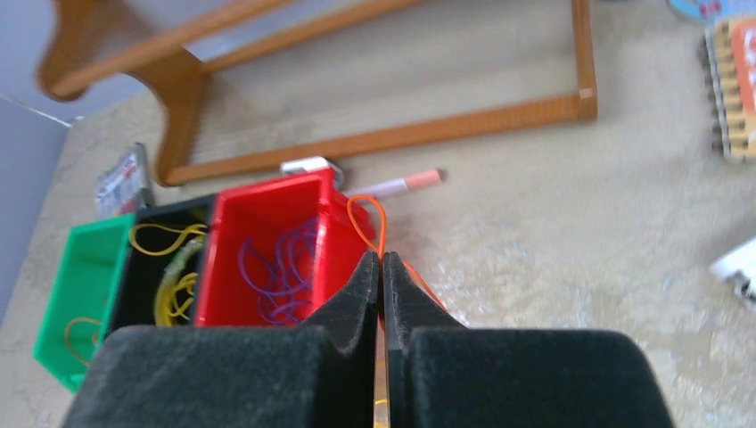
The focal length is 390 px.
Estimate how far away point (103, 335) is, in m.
0.351
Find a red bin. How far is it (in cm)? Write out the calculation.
Location: (266, 209)
Opposite edges: (203, 268), (358, 236)
Span in pixels = sqrt((358 - 203)^2 + (268 - 236)^2) = 158 px
Physical span: about 13.0 cm
Distance from the camera = focal length * physical span / span in pixels = 390 * 13.0 / 158 = 32.1 cm
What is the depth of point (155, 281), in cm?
39.0
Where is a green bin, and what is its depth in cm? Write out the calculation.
Location: (82, 298)
Opposite edges: (58, 378), (107, 219)
Span in pixels = sqrt((107 - 58)^2 + (378 - 219)^2) = 166 px
Physical span: about 17.5 cm
Distance from the camera = focal length * physical span / span in pixels = 390 * 17.5 / 166 = 41.1 cm
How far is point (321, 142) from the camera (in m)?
0.387
